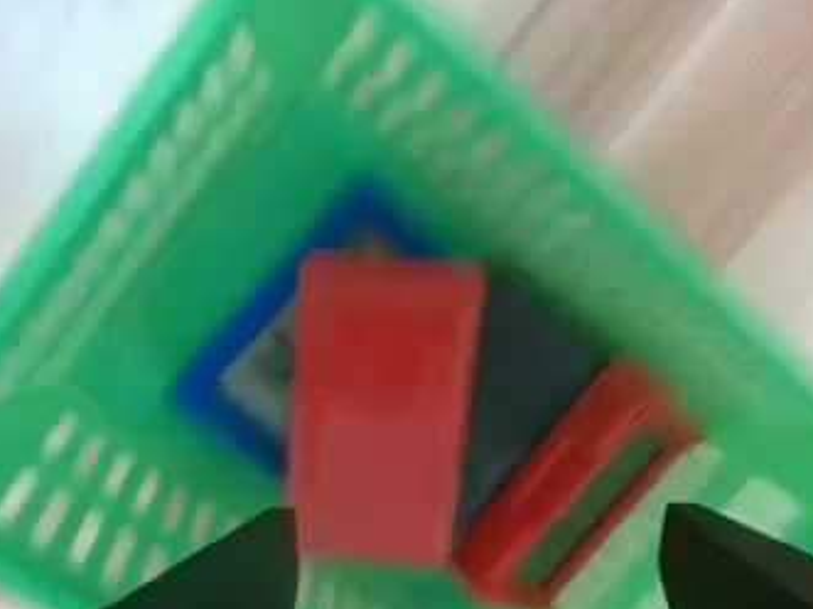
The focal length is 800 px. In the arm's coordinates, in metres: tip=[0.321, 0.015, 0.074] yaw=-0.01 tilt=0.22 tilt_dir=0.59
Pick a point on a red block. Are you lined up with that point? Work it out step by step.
Red block: at (389, 310)
Spot straight below the gripper: (416, 430)
Error right in the image ≈ -0.006 m
Error up in the image ≈ 0.026 m
Image right, in the arm's axes = (cos(yaw), sin(yaw)) = (cos(-0.01), sin(-0.01)) = (1.000, -0.010)
Image up, in the arm's axes = (-sin(yaw), cos(yaw)) = (0.010, 1.000)
Move = error right × image right + error up × image up = -0.006 × (1.000, -0.010) + 0.026 × (0.010, 1.000) = (-0.006, 0.026) m
Target = tip + move = (0.321, 0.015) + (-0.006, 0.026) = (0.315, 0.041) m
Distance to move = √((-0.006)² + 0.026²) = 0.027 m
Lined up (within 0.02 m)? 0.027 ≥ 0.02, so no
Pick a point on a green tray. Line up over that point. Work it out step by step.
Green tray: at (50, 477)
Spot straight below the gripper: (416, 430)
Error right in the image ≈ -0.072 m
Error up in the image ≈ -0.004 m
Image right, in the arm's axes = (cos(yaw), sin(yaw)) = (cos(-0.01), sin(-0.01)) = (1.000, -0.010)
Image up, in the arm's axes = (-sin(yaw), cos(yaw)) = (0.010, 1.000)
Move = error right × image right + error up × image up = -0.072 × (1.000, -0.010) + (-0.004) × (0.010, 1.000) = (-0.072, -0.003) m
Target = tip + move = (0.321, 0.015) + (-0.072, -0.003) = (0.249, 0.012) m
Distance to move = √((-0.072)² + (-0.003)²) = 0.072 m
Lined up before the move (within 0.02 m)? 0.072 ≥ 0.02, so no
